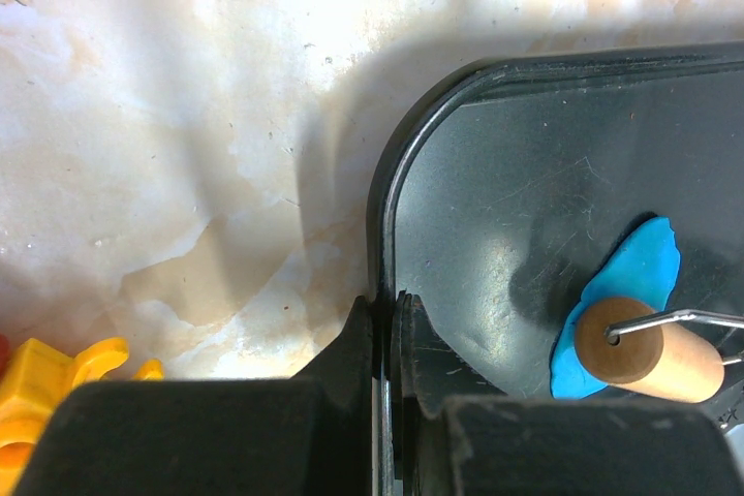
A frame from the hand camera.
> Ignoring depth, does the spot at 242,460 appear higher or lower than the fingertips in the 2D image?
lower
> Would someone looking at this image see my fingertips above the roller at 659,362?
yes
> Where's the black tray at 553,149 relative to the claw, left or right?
right
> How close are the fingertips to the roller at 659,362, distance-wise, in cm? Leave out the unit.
12.1
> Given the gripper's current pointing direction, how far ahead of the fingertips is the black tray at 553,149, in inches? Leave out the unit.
1.9
